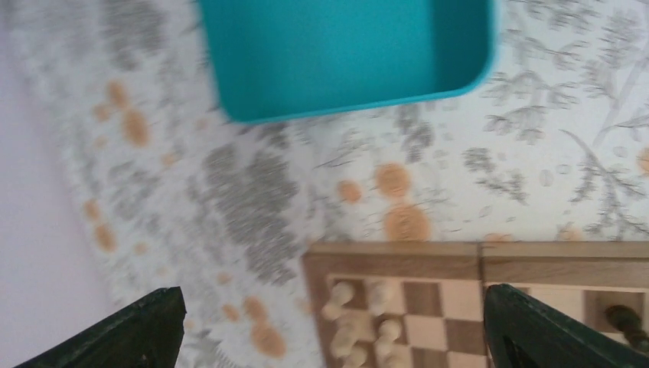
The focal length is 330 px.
[request] left or right of the gripper, the teal tray located at (311, 57)?
[reply] left
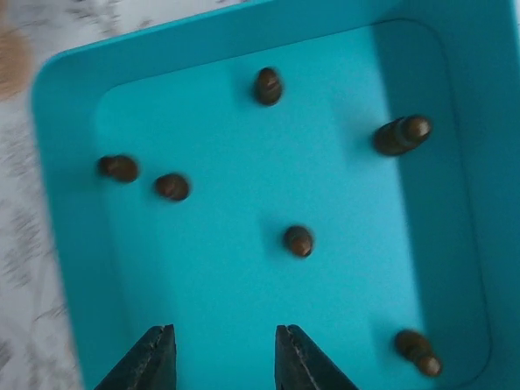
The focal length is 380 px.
[request] left or right of the gripper, the teal tray located at (430, 262)?
[reply] right
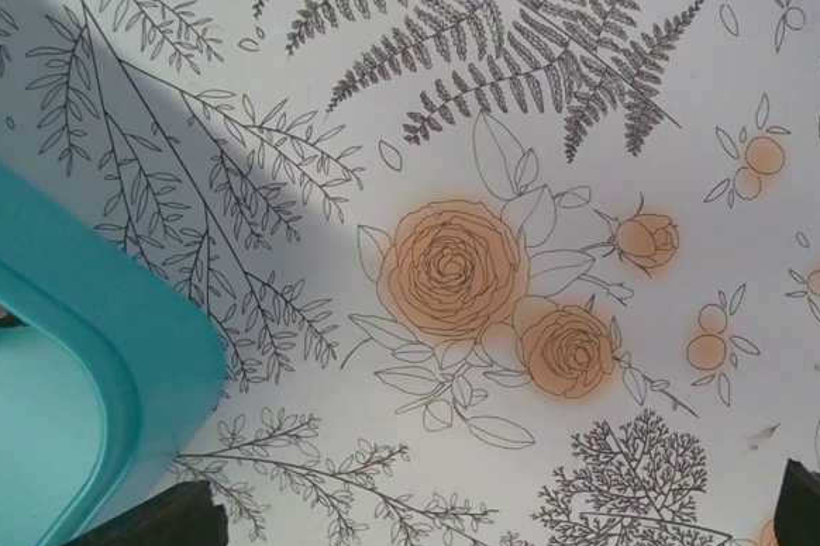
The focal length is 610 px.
[request] left or right of the gripper, the teal tray located at (44, 436)?
[reply] left
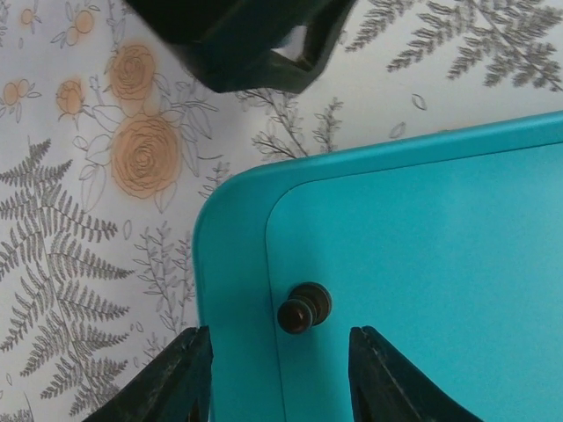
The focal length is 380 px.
[request] left or right of the gripper, the teal tray located at (464, 232)?
[reply] right
